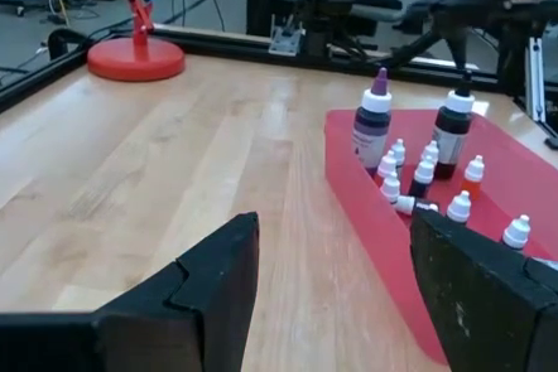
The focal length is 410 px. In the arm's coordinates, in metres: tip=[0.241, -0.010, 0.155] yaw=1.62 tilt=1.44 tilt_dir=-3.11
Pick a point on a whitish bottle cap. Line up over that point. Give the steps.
Whitish bottle cap: pixel (515, 233)
Spot straight below the gripper: below the image
Offset right in the image ≈ 0.165 m
Offset up in the image ≈ 0.144 m
Image right, in the arm's axes = (cos(yaw), sin(yaw)) = (cos(1.62), sin(1.62)) = (-0.049, 0.999)
Image up, in the arm's axes = (-sin(yaw), cos(yaw)) = (-0.999, -0.049)
Move = offset right × image right + offset up × image up = 0.165 × (-0.049, 0.999) + 0.144 × (-0.999, -0.049) = (-0.152, 0.158) m
Goal = tip + move = (0.241, -0.010) + (-0.152, 0.158) = (0.089, 0.148) m
Distance to move = √((-0.152)² + 0.158²) = 0.219 m
Lined up already (within 0.02 m)? 0.219 ≥ 0.02, so no
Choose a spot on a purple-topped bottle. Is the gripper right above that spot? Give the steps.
Purple-topped bottle: pixel (373, 115)
Spot straight below the gripper: below the image
Offset right in the image ≈ 0.078 m
Offset up in the image ≈ 0.280 m
Image right, in the arm's axes = (cos(yaw), sin(yaw)) = (cos(1.62), sin(1.62)) = (-0.049, 0.999)
Image up, in the arm's axes = (-sin(yaw), cos(yaw)) = (-0.999, -0.049)
Move = offset right × image right + offset up × image up = 0.078 × (-0.049, 0.999) + 0.280 × (-0.999, -0.049) = (-0.284, 0.064) m
Goal = tip + move = (0.241, -0.010) + (-0.284, 0.064) = (-0.043, 0.054) m
Distance to move = √((-0.284)² + 0.064²) = 0.291 m
Lined up (within 0.02 m)? 0.291 ≥ 0.02, so no
